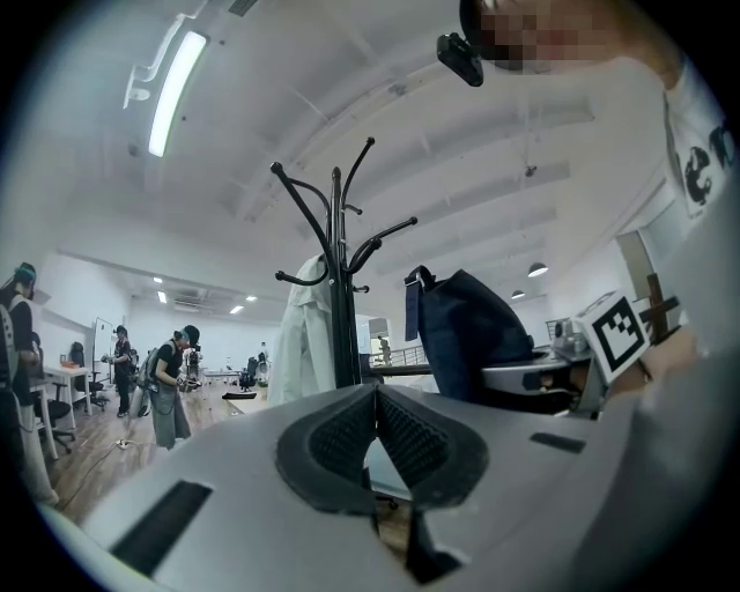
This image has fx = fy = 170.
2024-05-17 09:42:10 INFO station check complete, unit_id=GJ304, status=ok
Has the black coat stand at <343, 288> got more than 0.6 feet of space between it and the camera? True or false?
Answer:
true
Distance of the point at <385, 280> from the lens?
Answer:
~19.9 feet
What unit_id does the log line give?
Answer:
GJ304
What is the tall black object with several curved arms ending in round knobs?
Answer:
It is a coat stand.
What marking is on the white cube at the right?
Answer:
It has a black square marker with a blocky white pattern inside.
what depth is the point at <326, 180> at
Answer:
~7.8 feet
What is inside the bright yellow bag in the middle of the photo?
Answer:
The bag is dark navy rather than bright yellow, and its contents can't be seen.
